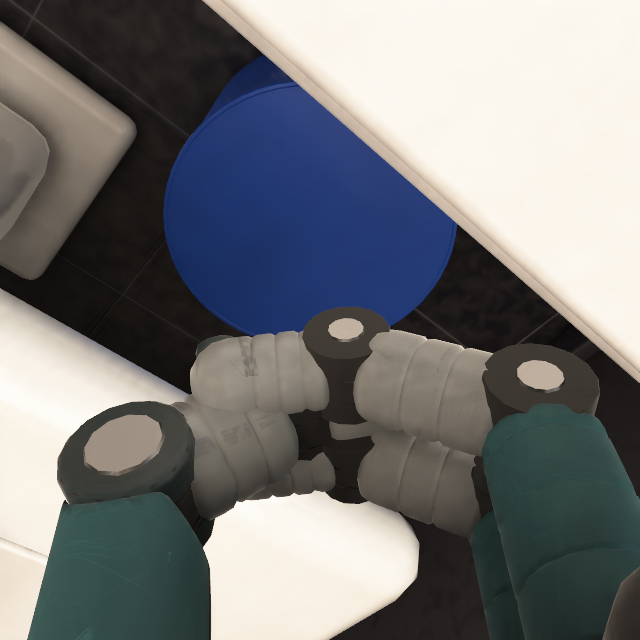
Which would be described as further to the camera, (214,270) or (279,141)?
(214,270)

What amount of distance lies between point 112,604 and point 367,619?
1.576 metres

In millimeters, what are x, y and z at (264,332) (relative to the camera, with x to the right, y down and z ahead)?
(-95, 21, 1016)

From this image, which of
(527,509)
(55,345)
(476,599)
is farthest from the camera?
(476,599)

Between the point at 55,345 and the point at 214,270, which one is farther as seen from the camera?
the point at 214,270

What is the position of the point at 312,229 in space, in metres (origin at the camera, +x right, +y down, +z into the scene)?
(-0.011, -0.137, 0.903)

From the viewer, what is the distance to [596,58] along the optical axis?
242 mm

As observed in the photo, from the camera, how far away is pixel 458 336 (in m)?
1.427

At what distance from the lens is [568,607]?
0.065 metres

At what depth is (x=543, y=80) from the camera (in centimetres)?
24.7

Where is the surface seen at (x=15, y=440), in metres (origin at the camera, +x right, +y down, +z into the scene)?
(-0.185, 0.073, 0.360)

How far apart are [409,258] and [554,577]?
0.883m

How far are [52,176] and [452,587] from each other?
3.930ft

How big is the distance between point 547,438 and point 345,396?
0.120 ft

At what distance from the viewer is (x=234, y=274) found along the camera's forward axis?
3.110ft

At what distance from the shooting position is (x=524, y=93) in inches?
9.83

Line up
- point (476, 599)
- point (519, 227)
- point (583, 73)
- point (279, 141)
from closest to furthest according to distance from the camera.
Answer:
1. point (583, 73)
2. point (519, 227)
3. point (279, 141)
4. point (476, 599)

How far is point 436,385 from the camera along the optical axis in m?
0.097

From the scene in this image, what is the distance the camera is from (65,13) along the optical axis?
1.013 metres

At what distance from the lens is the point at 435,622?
131.2 cm

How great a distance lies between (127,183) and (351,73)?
104.2 centimetres

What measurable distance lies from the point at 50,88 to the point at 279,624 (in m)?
0.948

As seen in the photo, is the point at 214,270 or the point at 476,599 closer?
the point at 214,270
